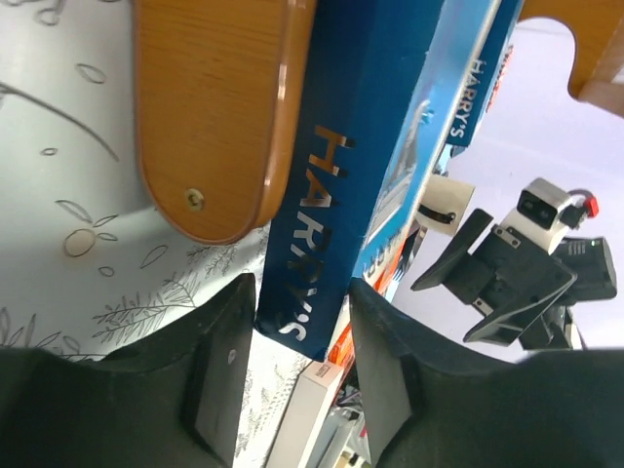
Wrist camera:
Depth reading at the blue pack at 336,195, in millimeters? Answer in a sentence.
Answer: The blue pack at 336,195 sits 110 millimeters from the camera.
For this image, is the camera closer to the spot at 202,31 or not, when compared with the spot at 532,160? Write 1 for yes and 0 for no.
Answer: 1
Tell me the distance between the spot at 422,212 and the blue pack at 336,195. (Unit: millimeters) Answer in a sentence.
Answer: Going straight from the spot at 422,212 to the blue pack at 336,195 covers 495 millimeters.
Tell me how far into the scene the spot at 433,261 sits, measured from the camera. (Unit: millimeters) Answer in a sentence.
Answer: Measured from the camera, the spot at 433,261 is 989 millimeters away.
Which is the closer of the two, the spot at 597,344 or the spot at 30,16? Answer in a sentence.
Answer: In the depth comparison of the spot at 597,344 and the spot at 30,16, the closer one is the spot at 30,16.
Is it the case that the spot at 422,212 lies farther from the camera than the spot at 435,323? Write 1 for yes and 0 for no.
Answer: 0
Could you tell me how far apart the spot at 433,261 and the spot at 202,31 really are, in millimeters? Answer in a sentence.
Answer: The straight-line distance between the spot at 433,261 and the spot at 202,31 is 982 millimeters.
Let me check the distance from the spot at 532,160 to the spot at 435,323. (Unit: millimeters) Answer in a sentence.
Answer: Going straight from the spot at 532,160 to the spot at 435,323 covers 466 millimeters.
